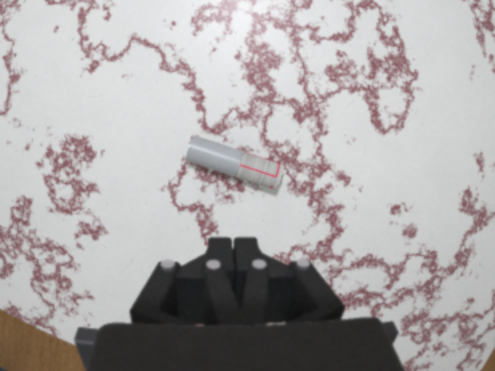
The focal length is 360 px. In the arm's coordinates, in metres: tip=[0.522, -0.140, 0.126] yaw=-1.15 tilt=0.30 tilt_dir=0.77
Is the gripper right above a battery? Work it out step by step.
Battery: at (235, 162)
Going straight down, the gripper lands at: (238, 198)
Gap right in the image ≈ -0.001 m
Gap up in the image ≈ 0.029 m
Image right, in the arm's axes = (cos(yaw), sin(yaw)) = (cos(-1.15), sin(-1.15)) = (0.408, -0.913)
Image up, in the arm's axes = (-sin(yaw), cos(yaw)) = (0.913, 0.408)
Move = gap right × image right + gap up × image up = -0.001 × (0.408, -0.913) + 0.029 × (0.913, 0.408) = (0.026, 0.013) m
New position = tip + move = (0.522, -0.140) + (0.026, 0.013) = (0.548, -0.127) m
Length of the move = √(0.026² + 0.013²) = 0.029 m
Lined up (within 0.02 m)? 0.029 ≥ 0.02, so no
